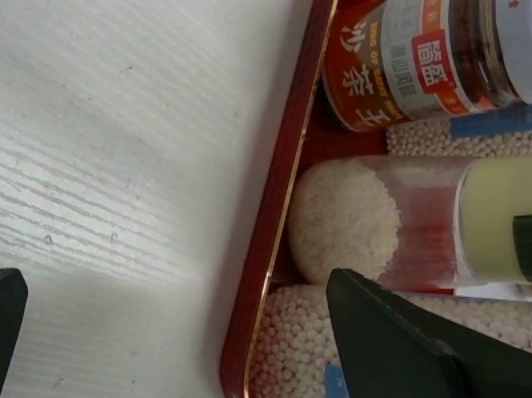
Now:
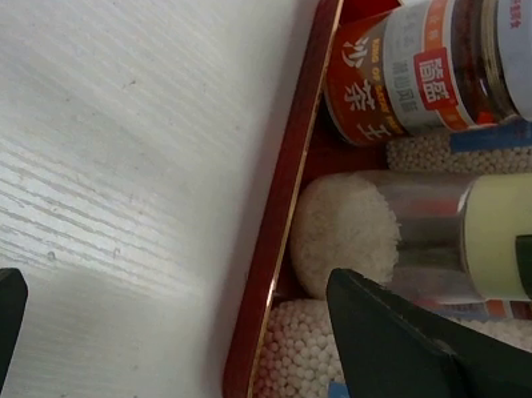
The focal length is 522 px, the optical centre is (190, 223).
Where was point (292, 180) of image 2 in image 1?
[289, 165]
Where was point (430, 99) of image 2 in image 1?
[428, 82]
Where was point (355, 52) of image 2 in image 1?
[353, 36]
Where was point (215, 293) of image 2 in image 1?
[213, 278]
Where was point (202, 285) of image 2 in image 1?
[200, 270]
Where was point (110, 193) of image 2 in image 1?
[106, 178]
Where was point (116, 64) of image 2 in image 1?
[112, 49]
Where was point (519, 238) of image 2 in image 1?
[516, 219]
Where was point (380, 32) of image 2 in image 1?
[378, 16]
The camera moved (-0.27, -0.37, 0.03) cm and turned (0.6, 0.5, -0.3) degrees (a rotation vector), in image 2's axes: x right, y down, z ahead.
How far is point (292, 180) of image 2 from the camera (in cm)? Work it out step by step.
Match in image 1: (289, 165)
Lens distortion: small
Corrected for the turn = (289, 165) rotated by (-0.6, -0.5, 0.3) degrees = (284, 171)
Shift in y = 171 - 180 = -9 px, too small to triangulate
Depth by eye ~ 21.7 cm
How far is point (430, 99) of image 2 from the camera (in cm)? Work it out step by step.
Match in image 1: (428, 82)
Lens distortion: small
Corrected for the turn = (428, 82) rotated by (-0.6, -0.5, 0.3) degrees = (423, 90)
Shift in y = 90 - 99 = -9 px, too small to triangulate
Depth by eye ~ 21.7 cm
